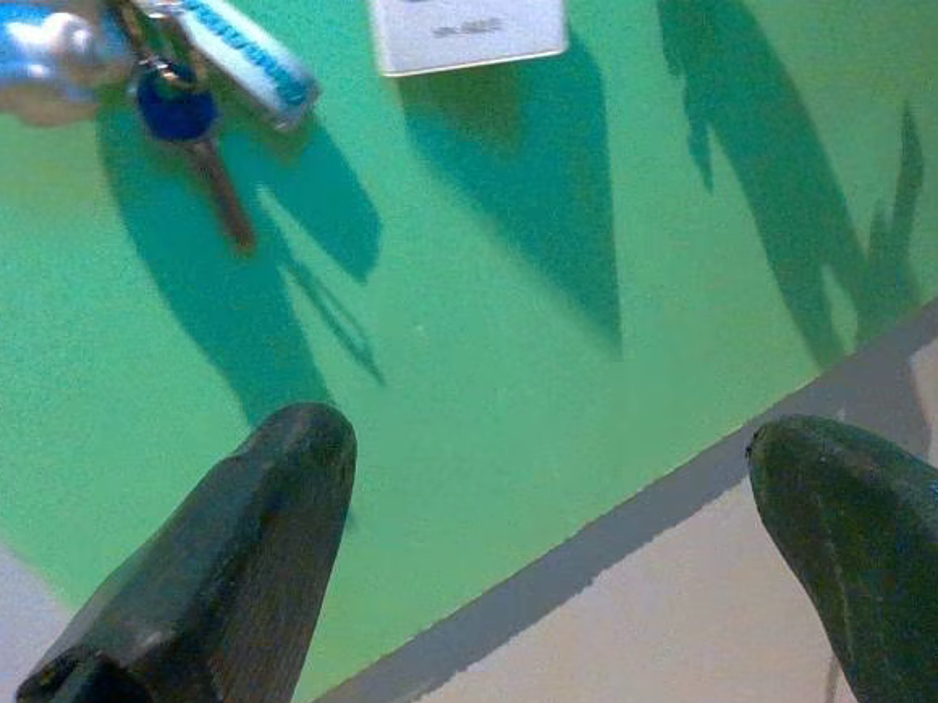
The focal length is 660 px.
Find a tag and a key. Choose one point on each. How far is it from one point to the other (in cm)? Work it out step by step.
Tag: at (422, 36), depth ≈ 17.1 cm
Key: at (178, 117), depth ≈ 15.4 cm
Offset in the image plane ≈ 6.3 cm
Depth offset = 17.1 − 15.4 = 1.7 cm
Total distance = √(offset in the image plane² + depth offset²) = √(6.3² + 1.7²) = 6.5 cm
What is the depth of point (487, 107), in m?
0.204
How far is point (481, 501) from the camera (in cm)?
26.7
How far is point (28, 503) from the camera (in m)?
0.189
